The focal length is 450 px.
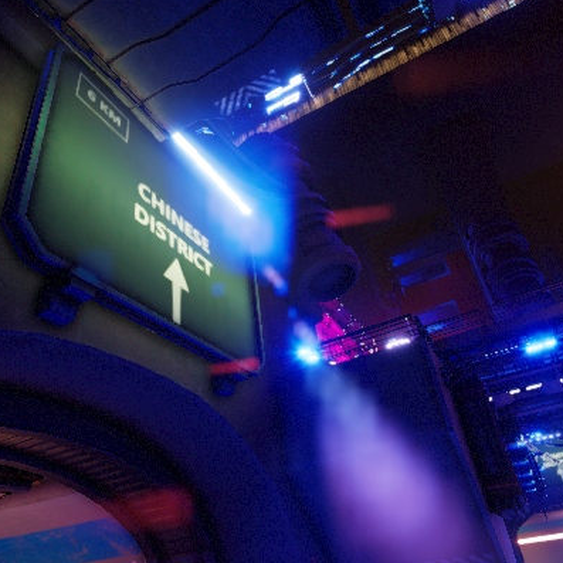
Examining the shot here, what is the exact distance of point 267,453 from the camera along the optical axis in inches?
503

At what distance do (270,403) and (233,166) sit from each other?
1090 centimetres

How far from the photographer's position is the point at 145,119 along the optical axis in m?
8.90

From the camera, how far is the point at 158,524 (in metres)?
13.7

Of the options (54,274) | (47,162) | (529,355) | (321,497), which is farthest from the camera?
(529,355)

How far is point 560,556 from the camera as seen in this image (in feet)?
230

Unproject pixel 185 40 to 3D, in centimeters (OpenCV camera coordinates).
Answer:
(-160, -400, 779)

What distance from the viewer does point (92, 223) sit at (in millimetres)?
8725

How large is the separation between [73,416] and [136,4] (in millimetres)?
8531

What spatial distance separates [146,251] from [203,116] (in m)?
3.07

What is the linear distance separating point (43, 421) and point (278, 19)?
30.3 feet

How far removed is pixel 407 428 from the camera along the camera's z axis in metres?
12.2

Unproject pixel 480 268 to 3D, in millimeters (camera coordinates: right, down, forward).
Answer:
(30542, -1814, 69406)

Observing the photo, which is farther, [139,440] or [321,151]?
[321,151]

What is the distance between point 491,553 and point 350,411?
5538 millimetres

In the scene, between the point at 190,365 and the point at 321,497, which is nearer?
the point at 190,365

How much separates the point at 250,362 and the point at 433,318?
70.3m

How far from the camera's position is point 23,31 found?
31.1 feet

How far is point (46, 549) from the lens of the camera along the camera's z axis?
1549 cm

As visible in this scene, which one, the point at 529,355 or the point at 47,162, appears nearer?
the point at 47,162

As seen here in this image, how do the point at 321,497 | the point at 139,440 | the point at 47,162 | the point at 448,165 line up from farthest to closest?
1. the point at 448,165
2. the point at 321,497
3. the point at 139,440
4. the point at 47,162

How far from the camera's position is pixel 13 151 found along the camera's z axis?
8.49 meters

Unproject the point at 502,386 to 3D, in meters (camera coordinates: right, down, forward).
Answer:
(13.40, 6.40, 26.98)
